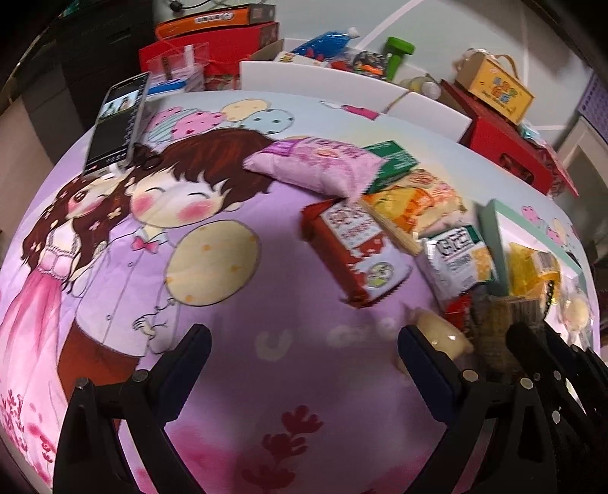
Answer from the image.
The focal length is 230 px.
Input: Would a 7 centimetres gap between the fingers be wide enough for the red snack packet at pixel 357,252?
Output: Yes.
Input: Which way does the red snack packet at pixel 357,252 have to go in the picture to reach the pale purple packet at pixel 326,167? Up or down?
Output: Up.
